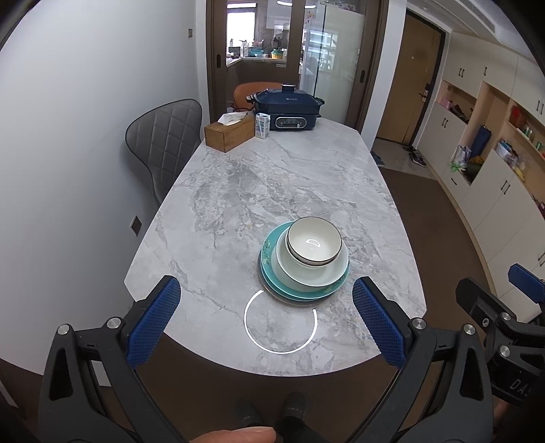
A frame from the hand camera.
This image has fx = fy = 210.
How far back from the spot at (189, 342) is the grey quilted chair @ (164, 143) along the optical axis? Approximately 20.0 inches.
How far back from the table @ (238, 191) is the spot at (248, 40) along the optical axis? Approximately 34.2 inches.
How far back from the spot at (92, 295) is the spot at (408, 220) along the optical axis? Approximately 44.9 inches.
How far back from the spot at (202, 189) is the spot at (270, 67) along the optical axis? Approximately 40.5 inches.
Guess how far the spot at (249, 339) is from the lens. Approximately 15.4 inches.
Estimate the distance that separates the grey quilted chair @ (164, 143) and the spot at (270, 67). Approximately 63.0 inches.
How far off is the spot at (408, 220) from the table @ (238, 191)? Approximately 73.4 inches.
